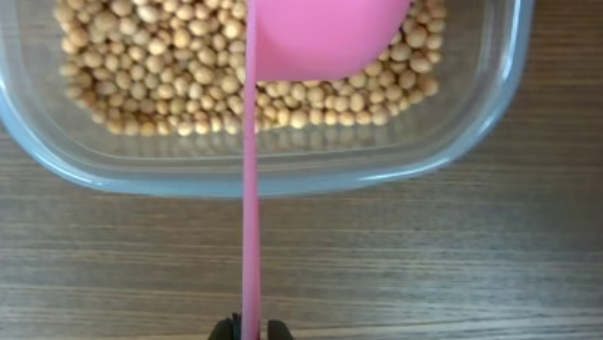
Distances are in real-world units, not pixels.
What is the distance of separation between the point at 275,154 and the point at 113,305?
0.444 ft

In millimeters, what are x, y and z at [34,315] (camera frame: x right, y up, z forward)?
(-136, -74, 230)

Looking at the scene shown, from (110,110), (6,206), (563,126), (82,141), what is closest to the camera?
(82,141)

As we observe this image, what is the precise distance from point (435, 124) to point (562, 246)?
0.140 metres

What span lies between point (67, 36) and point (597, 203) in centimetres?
25.5

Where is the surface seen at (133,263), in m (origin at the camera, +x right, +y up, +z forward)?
(-0.083, -0.046, 0.230)

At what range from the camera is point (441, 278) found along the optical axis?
254 mm

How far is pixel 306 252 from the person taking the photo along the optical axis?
24.0 cm

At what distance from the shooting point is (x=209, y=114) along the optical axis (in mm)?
183

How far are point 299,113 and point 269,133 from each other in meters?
0.015

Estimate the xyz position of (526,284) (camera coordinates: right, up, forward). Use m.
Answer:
(0.116, -0.060, 0.261)

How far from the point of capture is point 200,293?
239mm

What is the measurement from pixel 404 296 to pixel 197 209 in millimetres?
116

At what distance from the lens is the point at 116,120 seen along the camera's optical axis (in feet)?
0.548

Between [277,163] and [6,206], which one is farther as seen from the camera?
[6,206]

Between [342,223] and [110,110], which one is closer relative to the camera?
[110,110]

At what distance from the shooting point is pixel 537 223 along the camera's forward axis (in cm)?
25.2

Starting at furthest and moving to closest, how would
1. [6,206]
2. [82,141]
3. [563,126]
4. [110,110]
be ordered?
[563,126] → [6,206] → [110,110] → [82,141]

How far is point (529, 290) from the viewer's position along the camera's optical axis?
10.35 inches

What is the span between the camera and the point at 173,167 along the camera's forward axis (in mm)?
150

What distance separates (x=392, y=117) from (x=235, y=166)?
63mm

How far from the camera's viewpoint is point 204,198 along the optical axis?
225 millimetres
